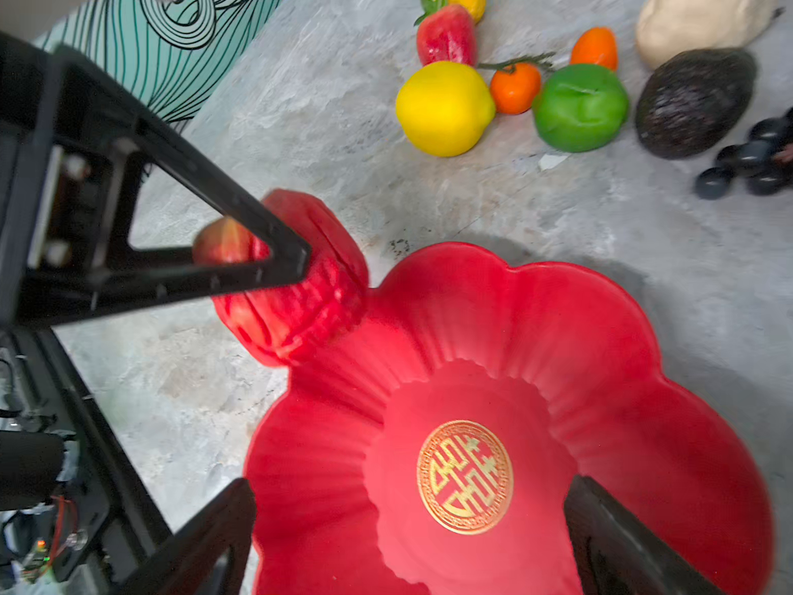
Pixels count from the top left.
**Question:** With pixel columns counted from the left edge, is the beige pear's column minus the centre column positive or negative?
**Answer:** positive

**Question:** If the gold emblem were knocked directly away from the beige pear, would it slide toward the left or right edge of the picture?
**Answer:** left

